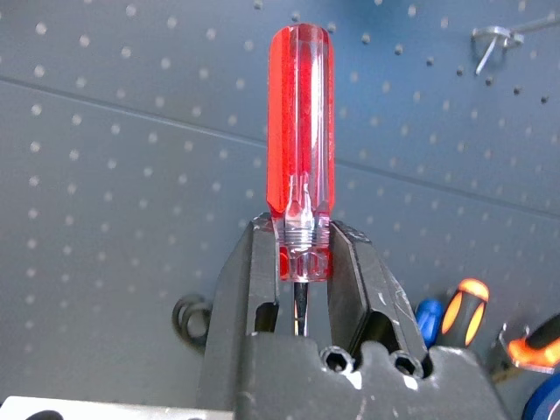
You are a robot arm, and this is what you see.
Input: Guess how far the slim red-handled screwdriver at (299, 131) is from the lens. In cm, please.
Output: Around 11.3 centimeters
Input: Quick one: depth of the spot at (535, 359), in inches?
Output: Around 11.6 inches
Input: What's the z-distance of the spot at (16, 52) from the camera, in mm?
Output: Around 204 millimeters
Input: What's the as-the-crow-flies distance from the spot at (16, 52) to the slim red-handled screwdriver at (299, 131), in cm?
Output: Around 19.8 centimeters
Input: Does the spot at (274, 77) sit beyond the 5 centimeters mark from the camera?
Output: Yes
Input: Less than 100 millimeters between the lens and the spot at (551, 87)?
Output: No
